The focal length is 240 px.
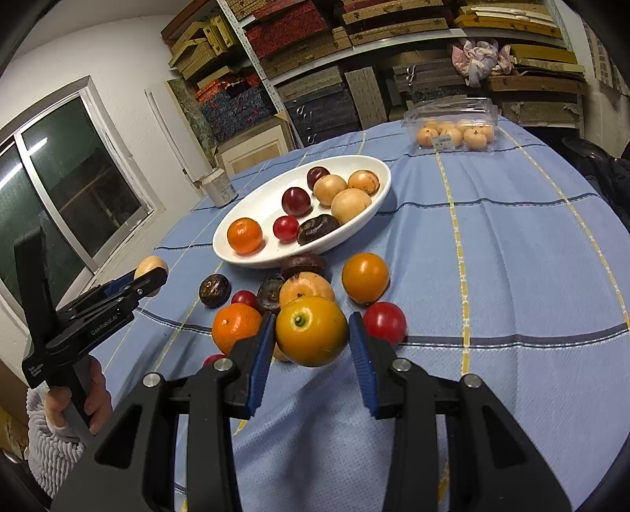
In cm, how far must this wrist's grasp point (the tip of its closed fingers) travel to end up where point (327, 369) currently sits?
5.4

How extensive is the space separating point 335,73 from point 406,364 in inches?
56.11

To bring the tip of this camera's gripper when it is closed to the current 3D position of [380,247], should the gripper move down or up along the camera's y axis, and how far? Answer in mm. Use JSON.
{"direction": "up", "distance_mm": 48}

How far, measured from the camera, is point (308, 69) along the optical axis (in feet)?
3.392

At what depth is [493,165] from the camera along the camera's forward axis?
25.5 centimetres

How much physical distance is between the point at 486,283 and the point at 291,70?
4.690 ft

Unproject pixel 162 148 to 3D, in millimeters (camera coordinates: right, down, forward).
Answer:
(-971, -726, 1245)

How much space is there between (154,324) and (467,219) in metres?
0.430

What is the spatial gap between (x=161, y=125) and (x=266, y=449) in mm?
1767

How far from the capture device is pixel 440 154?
0.330 m

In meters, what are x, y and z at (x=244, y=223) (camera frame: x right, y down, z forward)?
(-0.082, -0.044, 0.289)

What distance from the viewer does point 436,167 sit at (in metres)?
0.305

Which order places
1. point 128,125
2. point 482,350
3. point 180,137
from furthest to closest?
point 180,137
point 128,125
point 482,350

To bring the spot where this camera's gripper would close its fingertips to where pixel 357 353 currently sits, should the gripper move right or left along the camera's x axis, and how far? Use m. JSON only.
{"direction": "right", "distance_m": 0.019}

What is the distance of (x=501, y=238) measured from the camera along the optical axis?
172 millimetres

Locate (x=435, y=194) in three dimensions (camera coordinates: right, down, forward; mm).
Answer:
(150, -78, 259)

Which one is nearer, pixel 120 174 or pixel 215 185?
pixel 215 185

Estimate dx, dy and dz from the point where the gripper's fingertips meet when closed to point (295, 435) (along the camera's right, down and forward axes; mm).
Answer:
(-12, 81, 1)

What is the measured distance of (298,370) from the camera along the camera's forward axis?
0.560 feet

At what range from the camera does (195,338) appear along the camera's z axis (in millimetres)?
244

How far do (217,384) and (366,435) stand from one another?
0.105 metres

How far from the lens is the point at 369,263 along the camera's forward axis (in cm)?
17.8

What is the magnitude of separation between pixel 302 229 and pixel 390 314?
146mm

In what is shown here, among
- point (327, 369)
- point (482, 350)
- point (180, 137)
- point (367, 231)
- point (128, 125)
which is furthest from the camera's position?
point (180, 137)

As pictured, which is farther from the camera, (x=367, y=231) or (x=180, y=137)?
(x=180, y=137)

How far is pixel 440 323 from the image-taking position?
5.93 inches

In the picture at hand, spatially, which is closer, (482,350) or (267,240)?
(482,350)
